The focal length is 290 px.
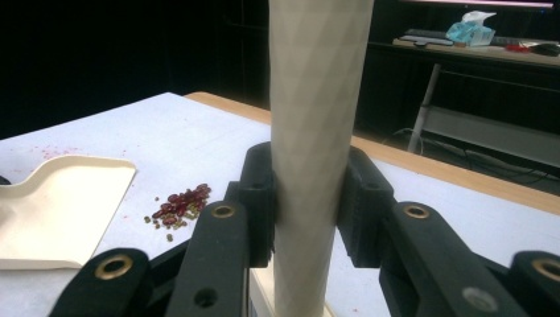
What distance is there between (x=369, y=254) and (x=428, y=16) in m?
1.804

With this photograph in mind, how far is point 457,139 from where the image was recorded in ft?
5.188

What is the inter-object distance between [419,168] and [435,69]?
1.201 m

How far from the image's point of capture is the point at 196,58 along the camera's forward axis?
1.593m

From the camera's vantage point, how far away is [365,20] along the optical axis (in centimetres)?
6.5

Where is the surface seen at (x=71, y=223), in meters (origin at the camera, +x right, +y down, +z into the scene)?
(-0.232, 0.073, 0.318)

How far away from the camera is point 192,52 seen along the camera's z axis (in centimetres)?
155.9

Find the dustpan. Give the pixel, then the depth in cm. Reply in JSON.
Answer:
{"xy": [56, 208], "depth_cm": 33.4}

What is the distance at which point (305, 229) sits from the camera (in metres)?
0.089

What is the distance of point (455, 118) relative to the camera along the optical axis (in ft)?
5.005

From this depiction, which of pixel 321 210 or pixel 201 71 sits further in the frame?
pixel 201 71

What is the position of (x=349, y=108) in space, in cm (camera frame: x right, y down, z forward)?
(1.8, -1.3, 7.4)

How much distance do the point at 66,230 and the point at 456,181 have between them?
1.736 feet

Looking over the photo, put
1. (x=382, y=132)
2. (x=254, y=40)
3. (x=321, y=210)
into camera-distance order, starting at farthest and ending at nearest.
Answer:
(x=382, y=132), (x=254, y=40), (x=321, y=210)

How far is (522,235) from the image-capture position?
32.7 cm

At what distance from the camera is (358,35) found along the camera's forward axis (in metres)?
0.065

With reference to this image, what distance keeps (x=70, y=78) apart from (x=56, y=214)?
1003 mm

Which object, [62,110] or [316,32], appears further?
[62,110]
